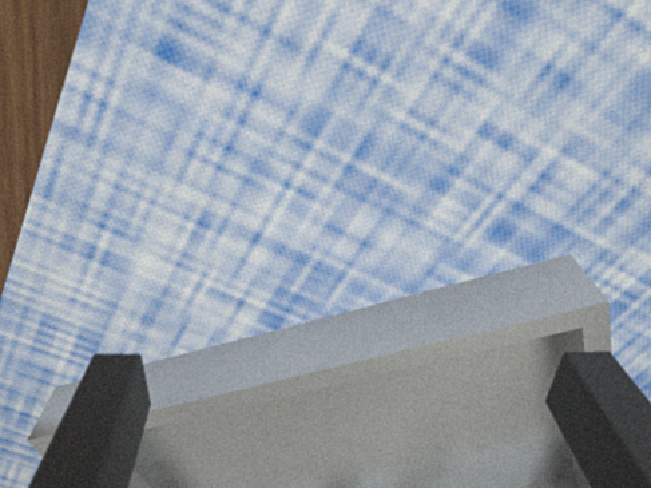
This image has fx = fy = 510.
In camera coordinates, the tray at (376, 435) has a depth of 21 centimeters.
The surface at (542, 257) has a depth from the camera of 17 centimeters.
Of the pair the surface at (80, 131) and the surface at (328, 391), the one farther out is the surface at (328, 391).
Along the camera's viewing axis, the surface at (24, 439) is 21 centimeters out.
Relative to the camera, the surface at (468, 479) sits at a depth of 22 centimeters.
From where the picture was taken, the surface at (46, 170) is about 15 centimeters away.
